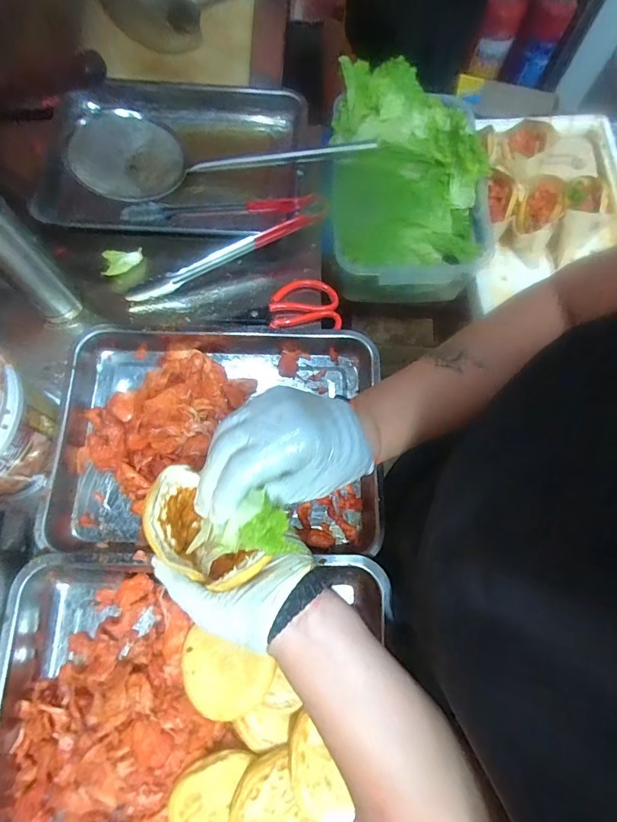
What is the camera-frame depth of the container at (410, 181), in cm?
74.1
